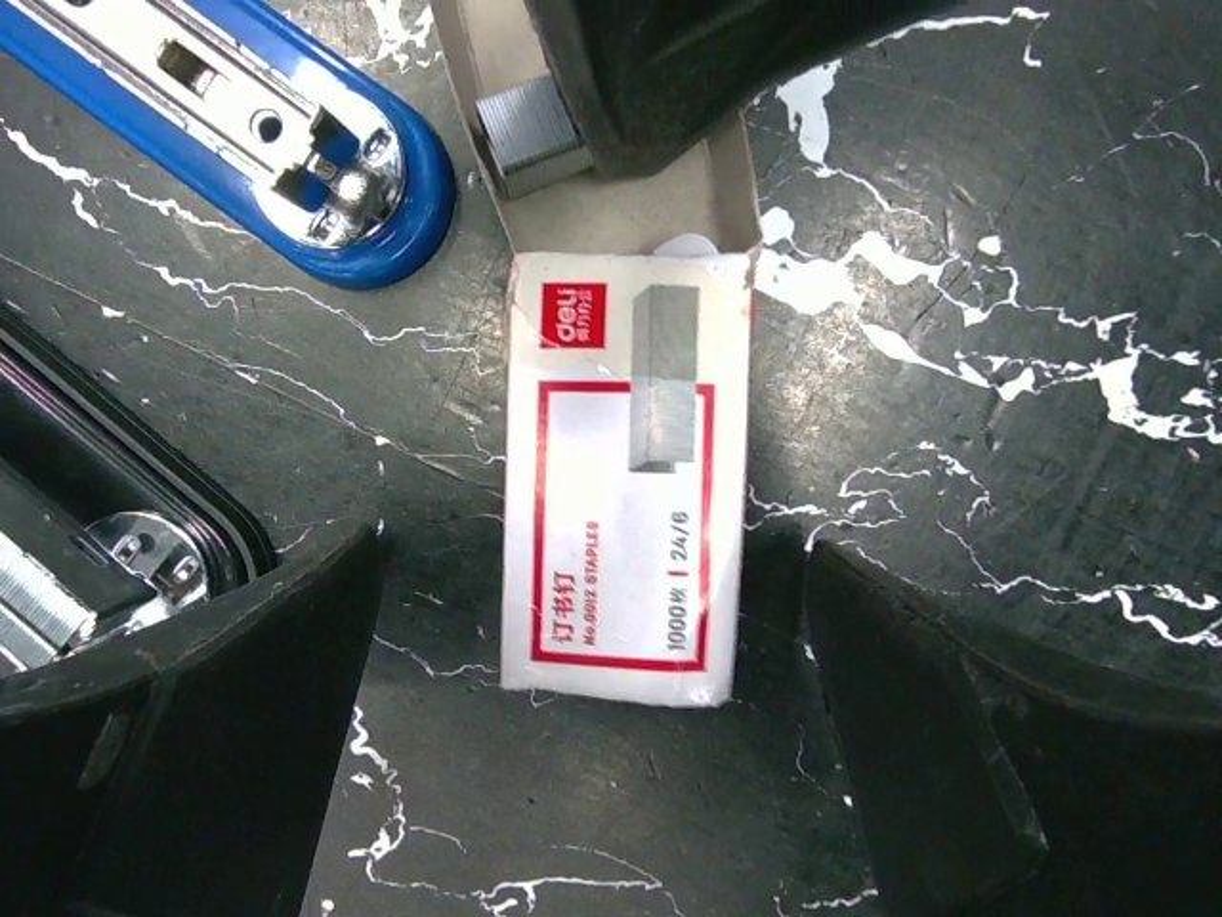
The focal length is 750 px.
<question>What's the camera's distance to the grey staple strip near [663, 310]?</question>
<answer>Around 11.2 centimeters.</answer>
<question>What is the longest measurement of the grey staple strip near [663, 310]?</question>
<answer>Around 2.8 centimeters.</answer>
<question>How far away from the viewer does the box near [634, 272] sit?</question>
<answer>Around 11.4 centimeters.</answer>
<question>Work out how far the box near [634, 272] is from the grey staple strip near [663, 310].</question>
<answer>Around 0.8 centimeters.</answer>
